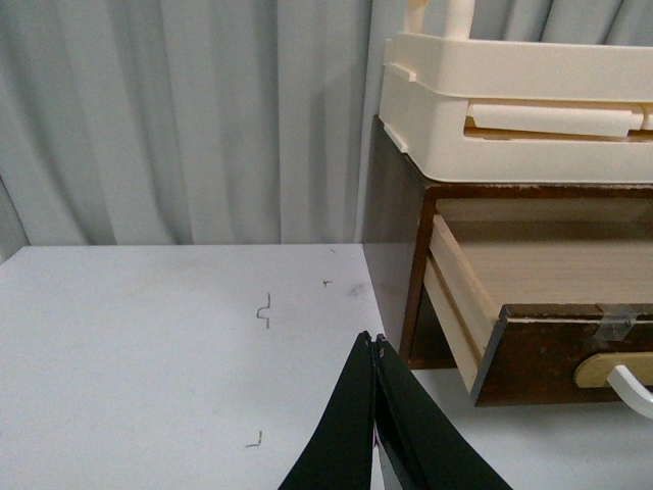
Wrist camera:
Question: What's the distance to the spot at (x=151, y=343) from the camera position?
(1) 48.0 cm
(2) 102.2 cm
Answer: 1

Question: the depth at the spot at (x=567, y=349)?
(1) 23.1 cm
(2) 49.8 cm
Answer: 1

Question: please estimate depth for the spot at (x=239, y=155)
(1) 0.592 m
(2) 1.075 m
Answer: 1

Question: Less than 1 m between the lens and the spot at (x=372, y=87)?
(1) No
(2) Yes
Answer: 2

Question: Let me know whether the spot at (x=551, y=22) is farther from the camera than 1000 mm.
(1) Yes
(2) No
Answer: 2

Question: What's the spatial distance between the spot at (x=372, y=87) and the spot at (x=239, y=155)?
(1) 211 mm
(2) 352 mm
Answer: 1

